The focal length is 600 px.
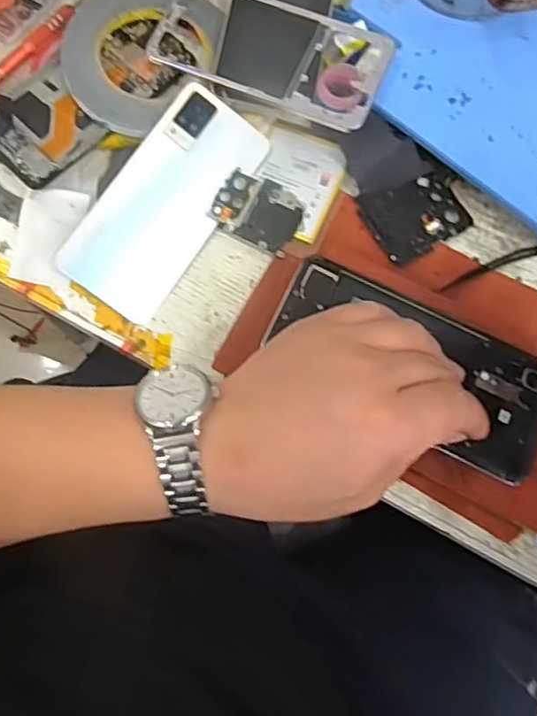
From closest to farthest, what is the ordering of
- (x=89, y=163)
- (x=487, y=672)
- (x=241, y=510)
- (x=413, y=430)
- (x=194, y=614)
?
(x=413, y=430) → (x=241, y=510) → (x=194, y=614) → (x=89, y=163) → (x=487, y=672)

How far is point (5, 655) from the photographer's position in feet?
0.994

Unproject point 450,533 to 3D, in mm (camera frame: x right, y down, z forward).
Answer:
(103, 98, 382)

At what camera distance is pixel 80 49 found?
0.381 m

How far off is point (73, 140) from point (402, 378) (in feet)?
0.862

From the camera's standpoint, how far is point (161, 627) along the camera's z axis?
342 mm

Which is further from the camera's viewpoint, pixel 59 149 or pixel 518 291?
pixel 518 291

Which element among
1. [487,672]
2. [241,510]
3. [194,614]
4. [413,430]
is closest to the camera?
[413,430]

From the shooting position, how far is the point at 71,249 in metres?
0.367

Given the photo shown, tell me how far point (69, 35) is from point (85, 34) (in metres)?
0.011

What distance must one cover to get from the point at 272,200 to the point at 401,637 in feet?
1.301

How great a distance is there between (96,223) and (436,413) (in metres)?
0.232

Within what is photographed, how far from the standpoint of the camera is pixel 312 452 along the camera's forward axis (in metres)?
0.268

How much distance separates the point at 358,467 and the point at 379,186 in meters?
0.218

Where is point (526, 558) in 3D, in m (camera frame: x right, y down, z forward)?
(0.146, 0.111, 0.386)

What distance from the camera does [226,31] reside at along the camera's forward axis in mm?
397

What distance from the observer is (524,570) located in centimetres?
38.5

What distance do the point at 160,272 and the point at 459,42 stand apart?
0.263 m

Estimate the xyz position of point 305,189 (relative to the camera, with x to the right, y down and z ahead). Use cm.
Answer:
(2.3, -11.6, 39.8)

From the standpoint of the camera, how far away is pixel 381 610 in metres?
0.576

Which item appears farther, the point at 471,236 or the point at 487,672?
the point at 487,672

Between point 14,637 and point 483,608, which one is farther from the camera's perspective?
point 483,608

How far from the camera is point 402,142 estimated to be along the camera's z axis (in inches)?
16.19
